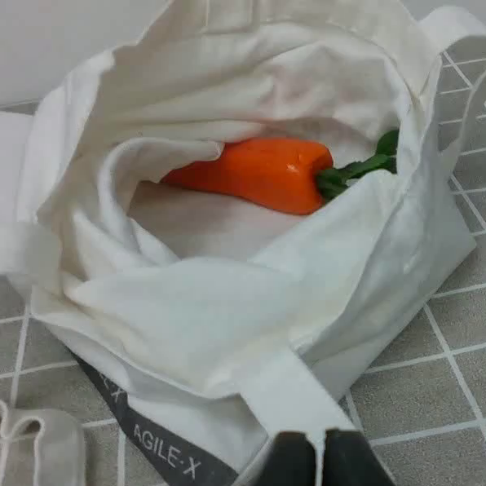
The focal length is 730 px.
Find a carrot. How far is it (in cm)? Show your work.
Pixel: (276, 172)
Edge pixels: (277, 137), (281, 211)
Apparent span = √((281 - 277)² + (211 - 137)²) = 74 px
Actual span ≈ 4.0 cm
Distance = focal length · actual span / apparent span = 730 · 4.0 / 74 = 39.5 cm
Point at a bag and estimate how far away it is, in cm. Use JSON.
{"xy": [224, 307], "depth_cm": 27.3}
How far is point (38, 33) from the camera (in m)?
0.52
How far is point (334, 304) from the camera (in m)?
0.28
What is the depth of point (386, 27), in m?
0.35
